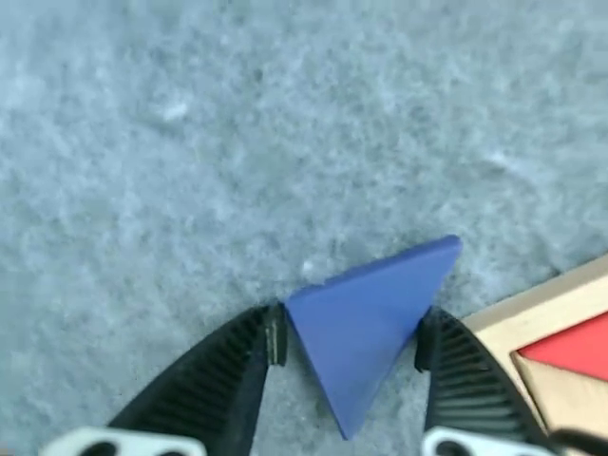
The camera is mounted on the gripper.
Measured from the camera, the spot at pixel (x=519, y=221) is 12 cm away.
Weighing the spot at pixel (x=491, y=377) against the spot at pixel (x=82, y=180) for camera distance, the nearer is the spot at pixel (x=491, y=377).
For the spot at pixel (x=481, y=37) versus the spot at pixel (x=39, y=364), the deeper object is the spot at pixel (x=39, y=364).
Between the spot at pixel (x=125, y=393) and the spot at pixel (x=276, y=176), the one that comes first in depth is the spot at pixel (x=276, y=176).
